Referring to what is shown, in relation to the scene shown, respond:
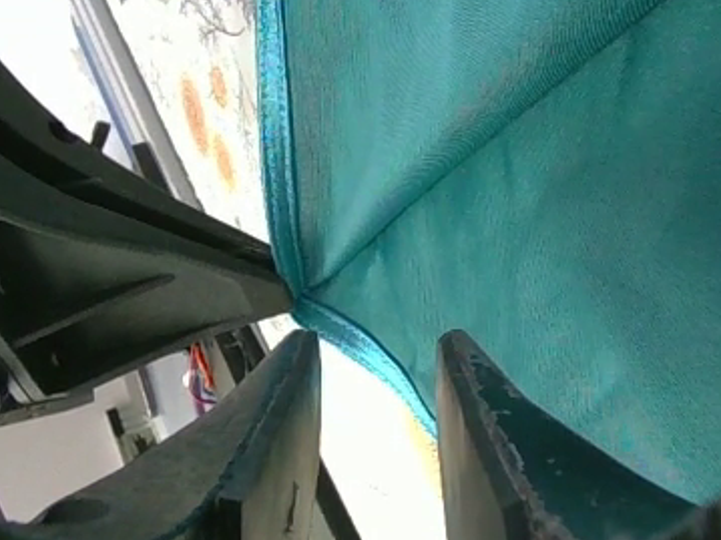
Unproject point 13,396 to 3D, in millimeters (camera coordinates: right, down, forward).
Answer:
(-101, 37, 255)

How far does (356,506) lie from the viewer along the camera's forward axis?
344 mm

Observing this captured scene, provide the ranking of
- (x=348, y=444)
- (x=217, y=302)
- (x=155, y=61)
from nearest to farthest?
(x=217, y=302), (x=348, y=444), (x=155, y=61)

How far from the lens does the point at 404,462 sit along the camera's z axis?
277 mm

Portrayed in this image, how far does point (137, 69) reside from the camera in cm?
49.6

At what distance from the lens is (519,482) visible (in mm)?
80

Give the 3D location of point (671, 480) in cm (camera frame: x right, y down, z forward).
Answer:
(5.3, 3.6, 14.9)

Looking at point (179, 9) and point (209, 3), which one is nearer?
point (209, 3)

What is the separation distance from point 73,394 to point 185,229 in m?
0.060

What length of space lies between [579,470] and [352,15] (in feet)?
0.463

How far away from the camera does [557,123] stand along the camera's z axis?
151 mm

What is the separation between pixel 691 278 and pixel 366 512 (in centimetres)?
22.4

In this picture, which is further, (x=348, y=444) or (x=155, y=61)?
(x=155, y=61)

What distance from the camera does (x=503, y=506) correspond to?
0.240ft

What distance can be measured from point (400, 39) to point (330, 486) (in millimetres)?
233

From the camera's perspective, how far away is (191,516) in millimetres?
69

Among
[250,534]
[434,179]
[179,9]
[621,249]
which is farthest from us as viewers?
[179,9]

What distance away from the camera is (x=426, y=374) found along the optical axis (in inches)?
8.97

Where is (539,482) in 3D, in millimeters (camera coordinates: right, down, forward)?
(16, 20, 80)

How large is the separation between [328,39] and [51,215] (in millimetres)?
85

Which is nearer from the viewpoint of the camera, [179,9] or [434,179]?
[434,179]

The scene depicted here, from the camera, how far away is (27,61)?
0.707 m

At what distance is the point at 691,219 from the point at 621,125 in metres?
0.019
